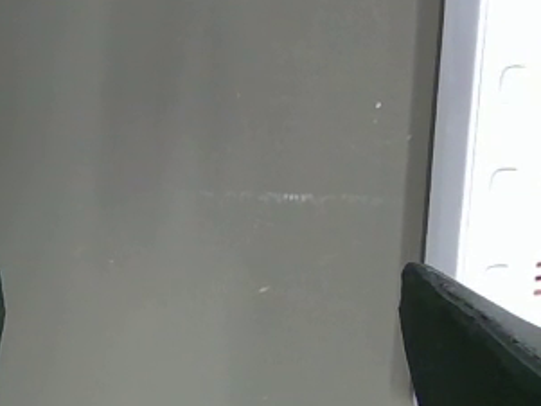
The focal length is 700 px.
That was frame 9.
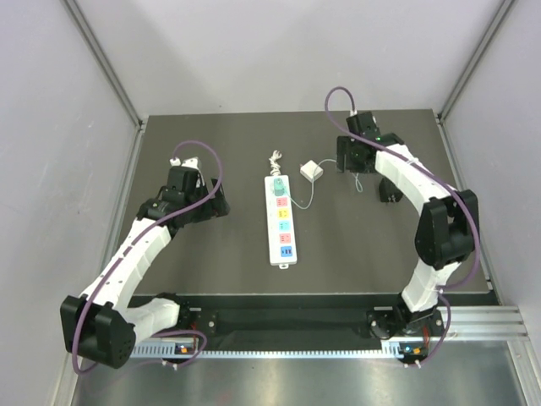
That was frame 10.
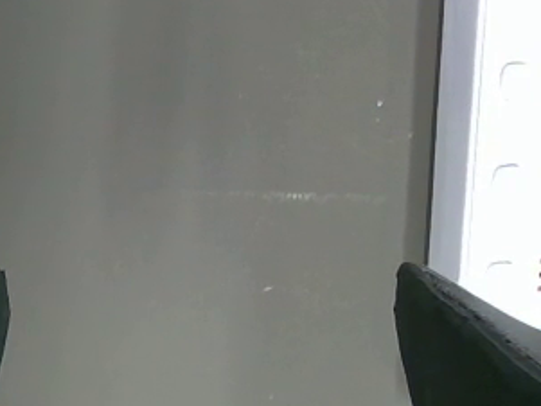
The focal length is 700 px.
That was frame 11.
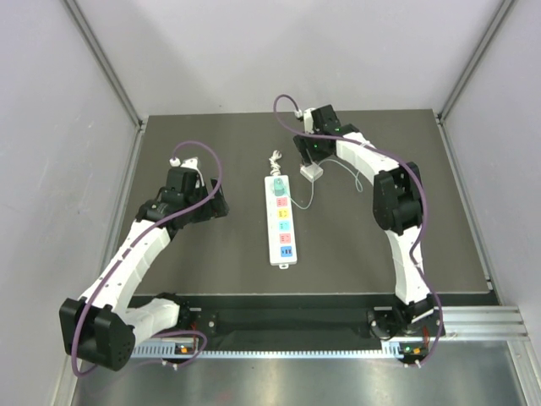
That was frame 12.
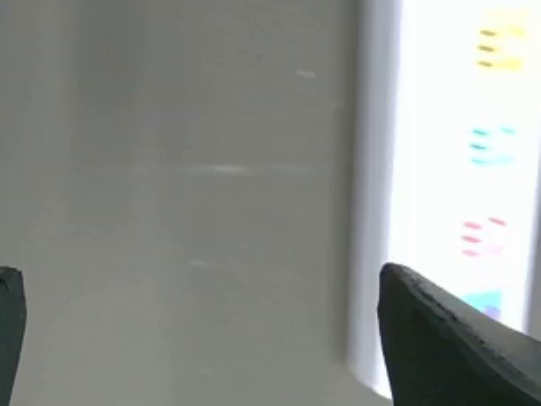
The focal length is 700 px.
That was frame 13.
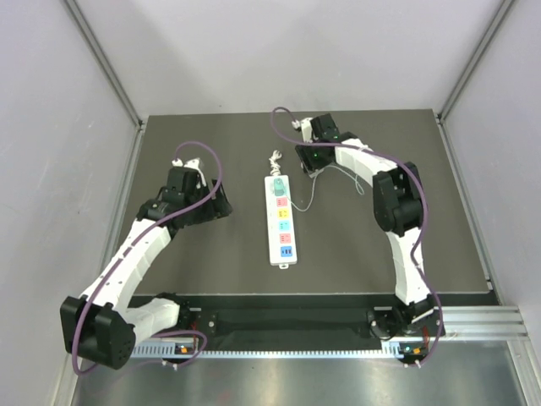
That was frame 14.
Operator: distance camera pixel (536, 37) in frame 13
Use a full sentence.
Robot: The range from the camera to pixel (536, 37) in frame 13 is 310 mm.
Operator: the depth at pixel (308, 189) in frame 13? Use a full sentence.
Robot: Looking through the camera, pixel (308, 189) in frame 13 is about 314 mm away.
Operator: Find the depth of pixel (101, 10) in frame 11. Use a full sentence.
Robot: The distance between the lens and pixel (101, 10) in frame 11 is 256 mm.
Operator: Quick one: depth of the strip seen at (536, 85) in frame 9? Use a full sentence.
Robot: Along the camera's viewing axis, the strip seen at (536, 85) in frame 9 is 294 mm out.
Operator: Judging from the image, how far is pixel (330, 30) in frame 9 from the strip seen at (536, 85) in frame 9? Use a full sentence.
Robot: The segment joining pixel (330, 30) in frame 9 and the strip seen at (536, 85) in frame 9 has a length of 86 mm.
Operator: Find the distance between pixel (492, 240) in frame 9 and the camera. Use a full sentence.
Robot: Measured from the camera, pixel (492, 240) in frame 9 is 304 mm away.
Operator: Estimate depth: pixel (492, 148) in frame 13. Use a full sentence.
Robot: Looking through the camera, pixel (492, 148) in frame 13 is about 314 mm away.
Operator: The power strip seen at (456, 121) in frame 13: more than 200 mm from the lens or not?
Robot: yes
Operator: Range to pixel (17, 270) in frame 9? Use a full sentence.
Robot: In camera coordinates, pixel (17, 270) in frame 9 has a depth of 264 mm.
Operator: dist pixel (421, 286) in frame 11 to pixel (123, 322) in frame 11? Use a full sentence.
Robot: In the real scene, pixel (421, 286) in frame 11 and pixel (123, 322) in frame 11 are separated by 179 mm, point to point.
